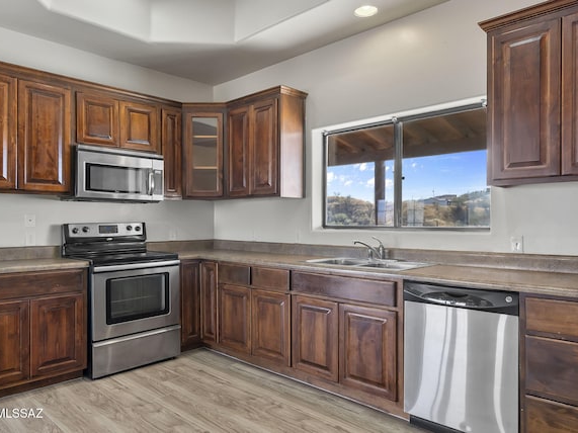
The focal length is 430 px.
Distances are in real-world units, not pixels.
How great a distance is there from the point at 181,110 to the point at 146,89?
0.46 meters

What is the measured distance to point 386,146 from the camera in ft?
11.6

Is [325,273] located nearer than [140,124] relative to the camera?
Yes

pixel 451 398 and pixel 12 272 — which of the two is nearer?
pixel 451 398

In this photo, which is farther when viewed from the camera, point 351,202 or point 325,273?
point 351,202

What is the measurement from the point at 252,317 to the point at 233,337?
1.08 feet

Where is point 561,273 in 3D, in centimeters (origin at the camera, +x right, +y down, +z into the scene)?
(155, 33, 250)

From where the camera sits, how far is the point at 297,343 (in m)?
3.14

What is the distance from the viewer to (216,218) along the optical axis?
15.9ft

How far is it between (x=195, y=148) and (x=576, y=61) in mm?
3097

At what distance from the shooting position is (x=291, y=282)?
318 cm

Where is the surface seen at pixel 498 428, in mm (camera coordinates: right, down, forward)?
(1037, 1050, 2167)

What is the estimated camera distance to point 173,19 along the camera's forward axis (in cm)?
363

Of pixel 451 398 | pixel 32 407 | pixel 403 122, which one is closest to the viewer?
pixel 451 398

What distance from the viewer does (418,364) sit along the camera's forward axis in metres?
2.46

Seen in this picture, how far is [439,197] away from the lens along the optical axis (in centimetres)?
323

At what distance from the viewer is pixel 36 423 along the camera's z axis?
2.53 metres

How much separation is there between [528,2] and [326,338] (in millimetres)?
2453

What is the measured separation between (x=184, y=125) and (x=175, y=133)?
12 cm

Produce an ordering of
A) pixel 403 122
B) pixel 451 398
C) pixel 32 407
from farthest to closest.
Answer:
pixel 403 122
pixel 32 407
pixel 451 398

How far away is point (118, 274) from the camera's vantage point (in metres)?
3.37

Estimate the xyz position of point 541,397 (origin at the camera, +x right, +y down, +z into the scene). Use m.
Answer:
(1.17, 0.84, 2.04)

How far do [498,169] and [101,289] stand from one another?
9.34ft
